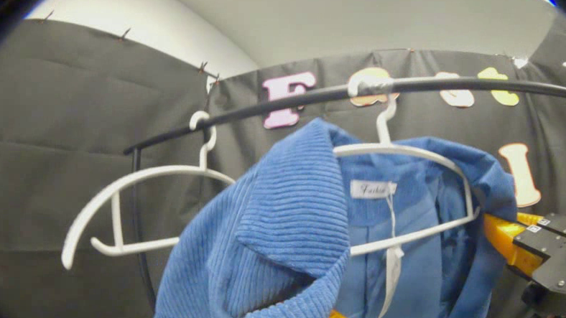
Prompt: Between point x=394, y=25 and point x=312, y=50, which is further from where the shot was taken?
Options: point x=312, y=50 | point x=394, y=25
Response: point x=312, y=50

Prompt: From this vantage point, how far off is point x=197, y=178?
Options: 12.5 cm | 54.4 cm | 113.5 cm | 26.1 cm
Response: 113.5 cm

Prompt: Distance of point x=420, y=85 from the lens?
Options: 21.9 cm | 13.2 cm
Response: 21.9 cm

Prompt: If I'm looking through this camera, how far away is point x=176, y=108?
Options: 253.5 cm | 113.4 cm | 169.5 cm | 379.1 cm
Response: 113.4 cm

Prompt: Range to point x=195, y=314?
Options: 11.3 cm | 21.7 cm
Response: 11.3 cm

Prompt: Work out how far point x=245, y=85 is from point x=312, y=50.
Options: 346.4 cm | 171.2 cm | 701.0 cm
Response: 171.2 cm

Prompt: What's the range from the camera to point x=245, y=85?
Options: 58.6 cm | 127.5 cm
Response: 127.5 cm

